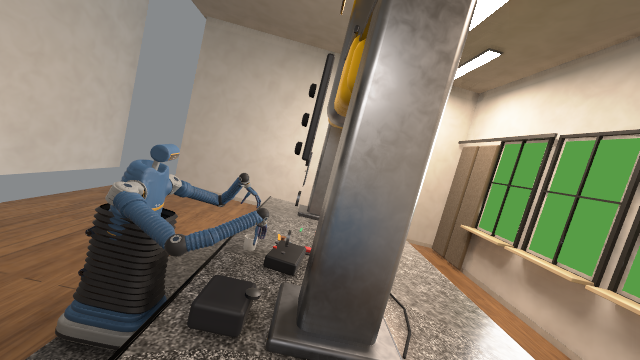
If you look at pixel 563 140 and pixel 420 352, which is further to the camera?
pixel 563 140

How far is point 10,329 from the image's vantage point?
1607 millimetres

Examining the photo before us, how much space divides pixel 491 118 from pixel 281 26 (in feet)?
16.109

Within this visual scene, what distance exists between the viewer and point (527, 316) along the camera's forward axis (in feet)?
11.735

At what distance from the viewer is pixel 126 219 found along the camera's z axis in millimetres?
1572

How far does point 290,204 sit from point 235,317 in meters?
2.449

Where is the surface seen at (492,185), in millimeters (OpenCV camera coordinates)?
(3365, 107, 4845)

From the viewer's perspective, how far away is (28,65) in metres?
4.005

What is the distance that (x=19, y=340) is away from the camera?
155.4 centimetres

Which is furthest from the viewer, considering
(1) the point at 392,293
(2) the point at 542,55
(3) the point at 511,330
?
(2) the point at 542,55

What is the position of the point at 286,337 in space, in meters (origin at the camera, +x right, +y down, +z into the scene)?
(-0.125, 0.586, 0.924)

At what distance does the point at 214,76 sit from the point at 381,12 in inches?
231.44

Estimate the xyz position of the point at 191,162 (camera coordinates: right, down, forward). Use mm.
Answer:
(-3093, -421, 5978)

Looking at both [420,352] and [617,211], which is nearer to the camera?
[420,352]

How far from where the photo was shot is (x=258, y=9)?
4782 mm

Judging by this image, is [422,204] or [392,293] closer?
[392,293]

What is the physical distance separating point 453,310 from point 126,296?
2.117m

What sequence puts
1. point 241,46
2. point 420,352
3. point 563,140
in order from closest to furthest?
point 420,352
point 563,140
point 241,46

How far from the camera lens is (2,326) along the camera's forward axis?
1.613 meters

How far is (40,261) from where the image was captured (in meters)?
2.290

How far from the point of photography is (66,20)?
4.387 metres

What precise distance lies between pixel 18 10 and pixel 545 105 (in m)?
8.386

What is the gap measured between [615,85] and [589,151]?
87.9 cm
